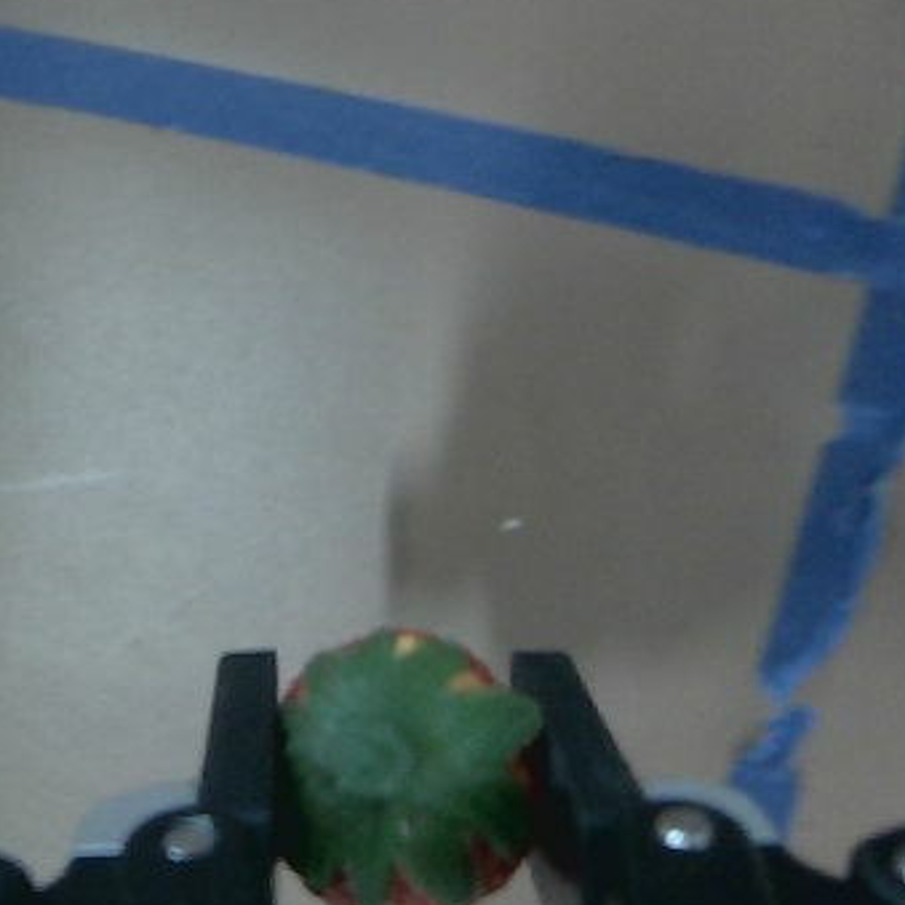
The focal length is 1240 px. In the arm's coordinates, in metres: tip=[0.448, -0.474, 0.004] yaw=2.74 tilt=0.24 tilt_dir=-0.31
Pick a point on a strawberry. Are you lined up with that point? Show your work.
Strawberry: pixel (415, 786)
Spot straight below the gripper: (397, 730)
Error right in the image ≈ 0.008 m
Error up in the image ≈ 0.010 m (measured in the arm's xy plane; from this camera angle, the point appears below the landing spot)
Image right, in the arm's axes = (cos(yaw), sin(yaw)) = (cos(2.74), sin(2.74)) = (-0.920, 0.391)
Image up, in the arm's axes = (-sin(yaw), cos(yaw)) = (-0.391, -0.920)
Move = error right × image right + error up × image up = 0.008 × (-0.920, 0.391) + 0.010 × (-0.391, -0.920) = (-0.011, -0.006) m
New position = tip + move = (0.448, -0.474) + (-0.011, -0.006) = (0.437, -0.480) m
Distance to move = √((-0.011)² + (-0.006)²) = 0.013 m
Lined up (within 0.02 m)? 0.013 < 0.02, so yes
